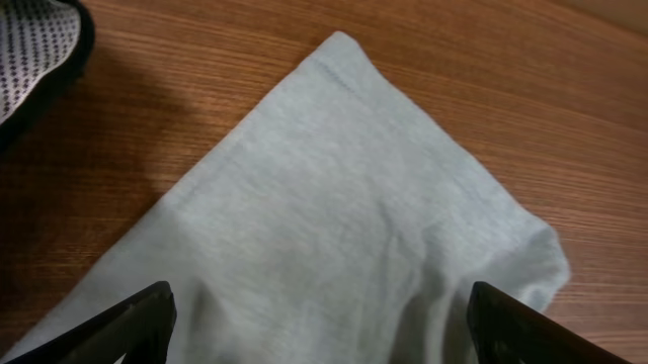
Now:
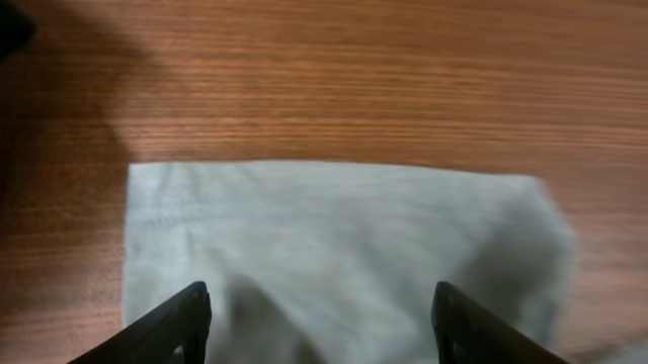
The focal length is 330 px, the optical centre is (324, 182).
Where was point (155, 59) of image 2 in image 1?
[197, 117]
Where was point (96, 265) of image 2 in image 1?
hidden
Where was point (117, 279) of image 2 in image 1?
hidden
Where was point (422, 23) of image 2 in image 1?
[432, 108]
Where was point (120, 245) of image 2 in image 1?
hidden
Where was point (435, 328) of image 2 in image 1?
on the gripper
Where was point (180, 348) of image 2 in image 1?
on the gripper
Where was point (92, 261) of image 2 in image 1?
hidden
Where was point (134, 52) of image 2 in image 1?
[177, 107]
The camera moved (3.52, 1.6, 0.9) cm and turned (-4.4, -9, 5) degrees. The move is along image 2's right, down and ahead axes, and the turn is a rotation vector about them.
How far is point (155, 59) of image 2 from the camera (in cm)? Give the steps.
Same point in image 1: (197, 117)
Lens distortion: small
Corrected for the turn = (197, 117) rotated by (4.4, 9, -5) degrees = (246, 103)
Shift in x = 246 - 155 = 91 px
Pixels from centre = 246 - 324 = -78 px
Depth = (focal length * move right - pixels from centre * move ahead) / shift = (330 * 3.52 - (-78) * 0.9) / 91 = (1161.6 - (-70.2)) / 91 = 1231.8 / 91 = 13.5 cm
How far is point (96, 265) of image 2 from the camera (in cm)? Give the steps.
Same point in image 1: hidden, so can't triangulate
Depth by eye: about 11.4 cm
